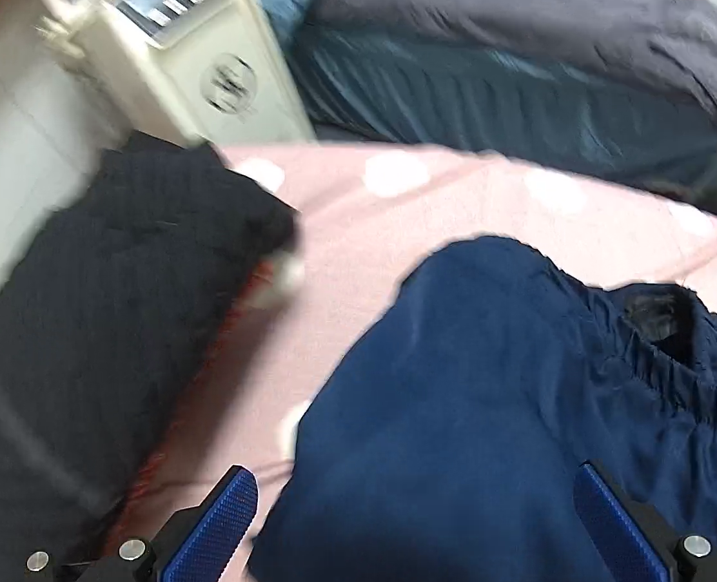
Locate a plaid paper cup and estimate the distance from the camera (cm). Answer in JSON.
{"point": null, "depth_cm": null}

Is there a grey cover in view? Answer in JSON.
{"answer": true}

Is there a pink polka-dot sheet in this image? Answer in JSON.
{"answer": true}

